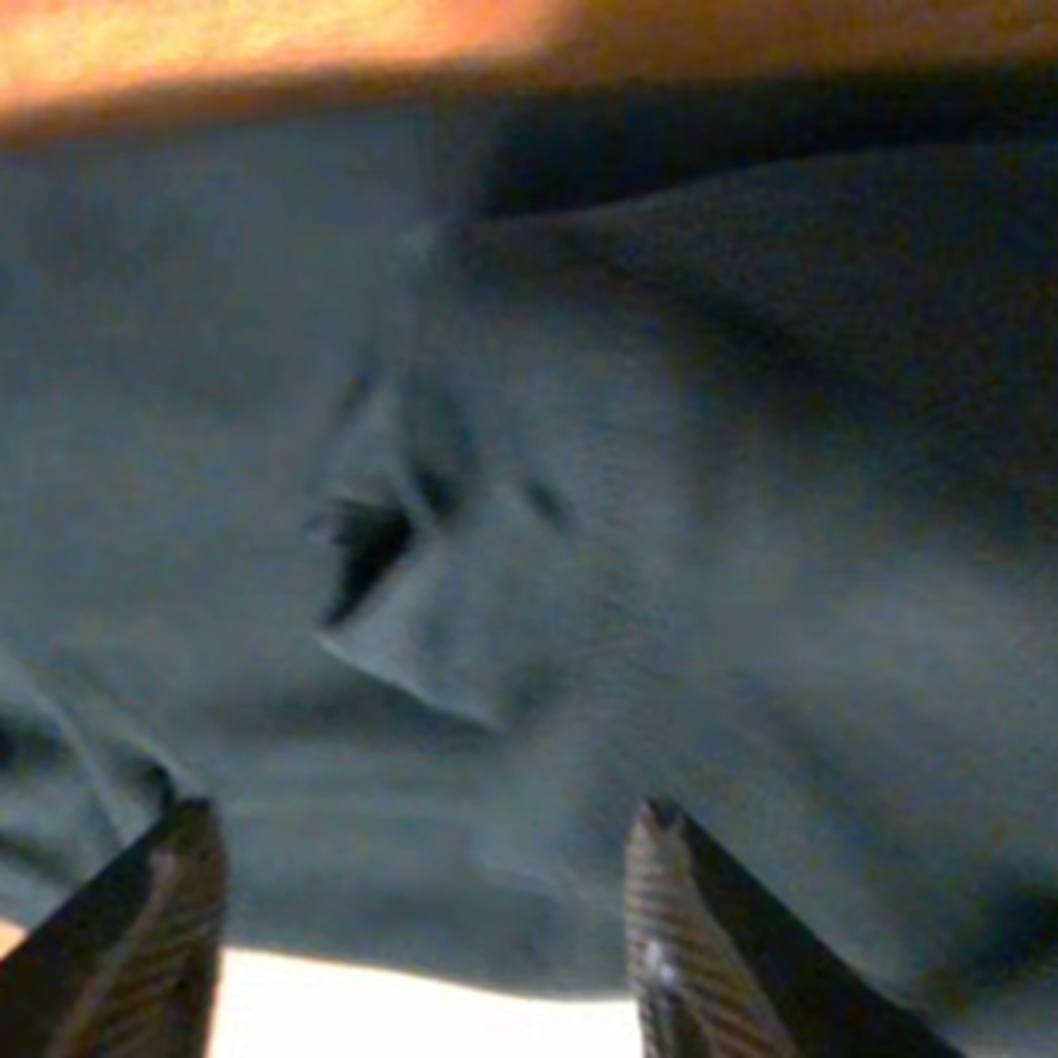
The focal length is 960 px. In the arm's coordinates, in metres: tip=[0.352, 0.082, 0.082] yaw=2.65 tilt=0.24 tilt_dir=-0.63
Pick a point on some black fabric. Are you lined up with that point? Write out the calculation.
Black fabric: pixel (421, 480)
Spot straight below the gripper: (531, 574)
Gap right in the picture ≈ -0.020 m
Gap up in the picture ≈ 0.013 m
Picture right, in the arm's axes = (cos(yaw), sin(yaw)) = (cos(2.65), sin(2.65)) = (-0.882, 0.472)
Picture up, in the arm's axes = (-sin(yaw), cos(yaw)) = (-0.472, -0.882)
Move = gap right · picture right + gap up · picture up = -0.020 · (-0.882, 0.472) + 0.013 · (-0.472, -0.882) = (0.012, -0.021) m
New position = tip + move = (0.352, 0.082) + (0.012, -0.021) = (0.364, 0.061) m
Distance to move = √(0.012² + (-0.021)²) = 0.024 m
Lined up (within 0.02 m)? 0.024 ≥ 0.02, so no
